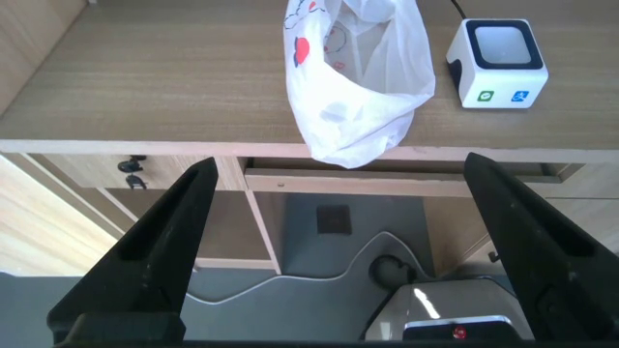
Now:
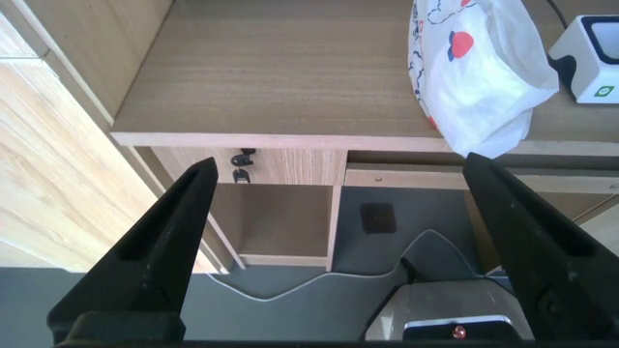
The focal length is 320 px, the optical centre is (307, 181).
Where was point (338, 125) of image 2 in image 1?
[216, 131]
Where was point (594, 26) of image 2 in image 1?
[477, 31]
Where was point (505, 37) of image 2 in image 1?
[401, 40]
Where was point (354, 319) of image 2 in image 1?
[300, 322]
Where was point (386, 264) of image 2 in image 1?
[340, 266]
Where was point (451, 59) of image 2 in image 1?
[296, 65]
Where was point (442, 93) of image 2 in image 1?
[294, 99]
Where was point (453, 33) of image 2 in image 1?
[297, 39]
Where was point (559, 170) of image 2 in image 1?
[460, 175]
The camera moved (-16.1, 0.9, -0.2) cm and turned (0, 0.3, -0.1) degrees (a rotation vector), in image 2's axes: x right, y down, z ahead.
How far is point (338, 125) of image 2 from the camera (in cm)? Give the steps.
Same point in image 1: (216, 131)
Lens distortion: small
With the camera's turn undone = (216, 131) rotated by (0, -0.3, 0.1) degrees = (214, 131)
Shift in x = 214 - 338 = -124 px
Pixels from centre = 214 - 307 = -93 px
Depth = (focal length * move right - pixels from centre * move ahead) / shift = (320 * (-16.1) - (-93) * (-0.2)) / (-124) = (-5152 - 18.6) / (-124) = -5170.6 / (-124) = 41.7 cm
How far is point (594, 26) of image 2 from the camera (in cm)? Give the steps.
Same point in image 1: (477, 31)
Lens distortion: small
With the camera's turn undone = (477, 31) rotated by (0, -0.3, 0.1) degrees = (475, 32)
Shift in x = 475 - 594 = -119 px
Pixels from centre = 475 - 307 = 168 px
Depth = (focal length * move right - pixels from centre * move ahead) / shift = (320 * (-16.1) - 168 * (-0.2)) / (-119) = (-5152 - (-33.6)) / (-119) = -5118.4 / (-119) = 43.0 cm
